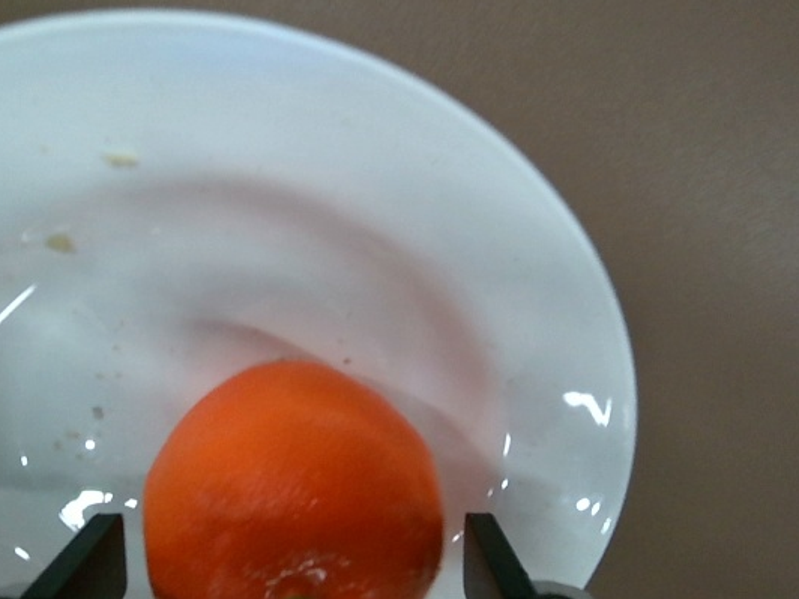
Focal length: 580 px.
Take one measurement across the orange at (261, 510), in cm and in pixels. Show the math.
Real size ≈ 7.0 cm
Opposite edges: (144, 510), (442, 510)
Size in the image = 442 - 144 = 298 px
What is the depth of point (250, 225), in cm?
14.5
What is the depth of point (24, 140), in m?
0.126
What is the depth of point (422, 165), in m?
0.126
